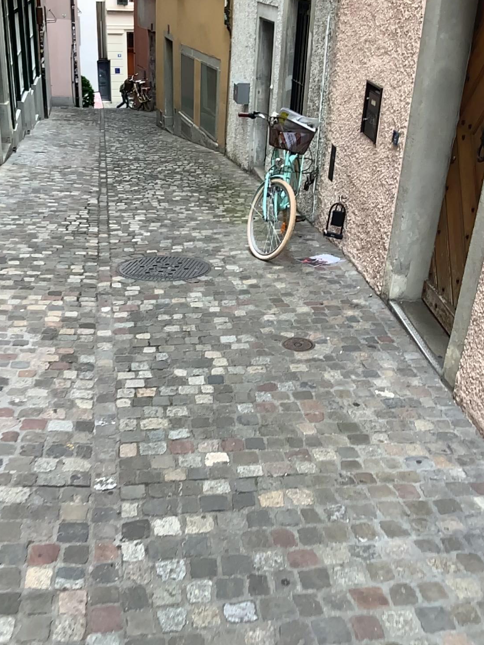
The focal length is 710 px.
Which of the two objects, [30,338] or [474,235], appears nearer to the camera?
[474,235]

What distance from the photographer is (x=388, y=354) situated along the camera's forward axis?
383 cm

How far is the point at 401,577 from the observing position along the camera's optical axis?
2.22 m

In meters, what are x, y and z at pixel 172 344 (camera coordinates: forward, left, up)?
(3.90, 0.38, -0.12)

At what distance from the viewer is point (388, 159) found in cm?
443

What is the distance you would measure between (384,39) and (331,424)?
2540 mm

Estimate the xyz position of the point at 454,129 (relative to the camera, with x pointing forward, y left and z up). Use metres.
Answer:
(3.97, -1.19, 1.08)

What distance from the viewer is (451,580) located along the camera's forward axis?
2.21 metres

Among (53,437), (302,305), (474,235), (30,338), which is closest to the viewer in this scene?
(53,437)

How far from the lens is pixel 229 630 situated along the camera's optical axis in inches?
79.3

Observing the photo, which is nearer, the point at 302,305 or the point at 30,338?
the point at 30,338

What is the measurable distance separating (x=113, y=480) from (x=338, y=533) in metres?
0.87

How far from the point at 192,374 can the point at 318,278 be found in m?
1.67

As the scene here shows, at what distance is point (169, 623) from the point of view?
203cm

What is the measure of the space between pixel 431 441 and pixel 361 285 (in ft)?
6.35

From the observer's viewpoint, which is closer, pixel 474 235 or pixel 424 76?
pixel 474 235

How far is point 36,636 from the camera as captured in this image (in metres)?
1.95

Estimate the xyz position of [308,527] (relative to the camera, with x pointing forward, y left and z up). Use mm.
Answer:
(2447, -231, -709)

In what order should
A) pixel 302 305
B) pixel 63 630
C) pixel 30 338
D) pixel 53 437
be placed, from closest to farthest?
pixel 63 630 < pixel 53 437 < pixel 30 338 < pixel 302 305

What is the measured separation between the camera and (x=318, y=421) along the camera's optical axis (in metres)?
3.17

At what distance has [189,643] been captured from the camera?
6.45 ft

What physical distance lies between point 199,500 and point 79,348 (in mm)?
1507

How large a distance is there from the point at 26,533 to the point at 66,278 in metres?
2.70
